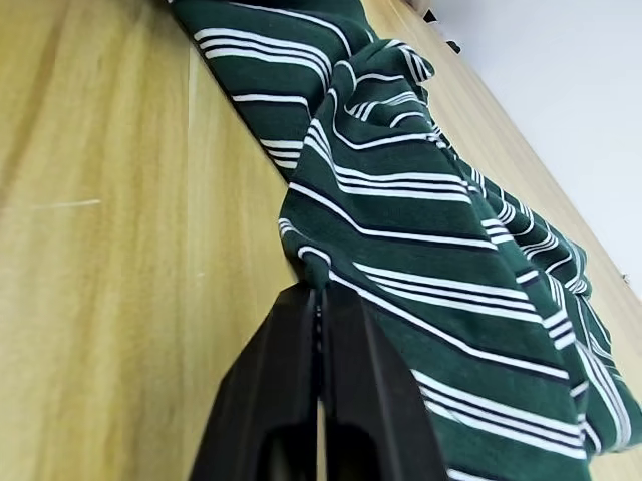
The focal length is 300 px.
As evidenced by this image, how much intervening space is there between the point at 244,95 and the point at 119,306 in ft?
0.330

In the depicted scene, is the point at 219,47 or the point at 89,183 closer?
the point at 89,183

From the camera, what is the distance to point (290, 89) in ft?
0.432

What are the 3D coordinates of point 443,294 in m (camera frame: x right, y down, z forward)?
(0.047, 0.013, 0.115)

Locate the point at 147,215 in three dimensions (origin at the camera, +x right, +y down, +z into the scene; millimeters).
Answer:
(-53, -13, 93)

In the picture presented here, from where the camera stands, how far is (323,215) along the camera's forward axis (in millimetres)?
117

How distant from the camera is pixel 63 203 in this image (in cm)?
7.8

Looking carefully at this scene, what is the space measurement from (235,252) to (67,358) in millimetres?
50

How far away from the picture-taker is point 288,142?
0.128 metres

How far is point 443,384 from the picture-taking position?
10.3 centimetres

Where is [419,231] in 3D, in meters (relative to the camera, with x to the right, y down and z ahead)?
(0.040, -0.011, 0.122)

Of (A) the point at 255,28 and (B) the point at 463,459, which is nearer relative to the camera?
(B) the point at 463,459

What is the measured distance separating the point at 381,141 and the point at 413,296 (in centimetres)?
7.5

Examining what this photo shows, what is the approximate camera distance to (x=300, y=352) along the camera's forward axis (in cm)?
6.6

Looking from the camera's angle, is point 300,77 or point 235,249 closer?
point 235,249

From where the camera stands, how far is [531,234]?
23.1 centimetres

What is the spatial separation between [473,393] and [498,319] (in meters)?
0.027

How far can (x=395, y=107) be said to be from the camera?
0.155m

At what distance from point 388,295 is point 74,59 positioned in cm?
13.2

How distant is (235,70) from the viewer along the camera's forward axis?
0.135 metres

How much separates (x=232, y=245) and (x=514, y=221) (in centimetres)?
21.9
